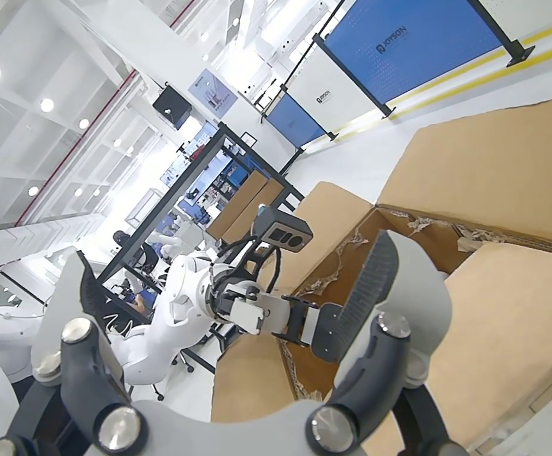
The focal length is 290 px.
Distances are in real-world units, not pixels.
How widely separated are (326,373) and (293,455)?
1.248 ft

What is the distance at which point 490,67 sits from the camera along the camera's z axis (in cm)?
203.6

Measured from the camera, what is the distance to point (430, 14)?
6.667 feet

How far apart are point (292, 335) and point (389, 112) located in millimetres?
3195

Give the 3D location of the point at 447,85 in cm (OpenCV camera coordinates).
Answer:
(136.1, -110.8, 236.2)

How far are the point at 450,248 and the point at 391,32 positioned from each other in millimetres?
2644

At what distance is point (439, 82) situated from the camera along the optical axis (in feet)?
8.111

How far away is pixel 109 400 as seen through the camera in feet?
0.210

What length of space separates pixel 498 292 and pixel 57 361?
0.258 metres

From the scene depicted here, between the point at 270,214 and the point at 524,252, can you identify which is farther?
the point at 270,214

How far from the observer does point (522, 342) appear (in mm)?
179

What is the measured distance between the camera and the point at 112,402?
64 millimetres

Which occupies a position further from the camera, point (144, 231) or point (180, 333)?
point (144, 231)

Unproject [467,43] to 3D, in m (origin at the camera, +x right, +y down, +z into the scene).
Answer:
(1.347, -1.277, 2.053)

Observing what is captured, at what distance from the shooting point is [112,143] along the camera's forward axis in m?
5.471

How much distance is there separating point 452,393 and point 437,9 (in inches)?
101.39

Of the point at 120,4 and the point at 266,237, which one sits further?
the point at 120,4

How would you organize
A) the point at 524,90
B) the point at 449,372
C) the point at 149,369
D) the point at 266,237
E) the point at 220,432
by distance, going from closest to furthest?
the point at 220,432 → the point at 449,372 → the point at 266,237 → the point at 149,369 → the point at 524,90

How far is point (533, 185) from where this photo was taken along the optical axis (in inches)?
8.94

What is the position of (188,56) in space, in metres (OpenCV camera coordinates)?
(-1.238, -2.383, 3.879)

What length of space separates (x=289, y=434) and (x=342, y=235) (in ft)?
1.338

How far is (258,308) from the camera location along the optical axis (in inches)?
12.17

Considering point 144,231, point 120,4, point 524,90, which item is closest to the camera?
point 144,231
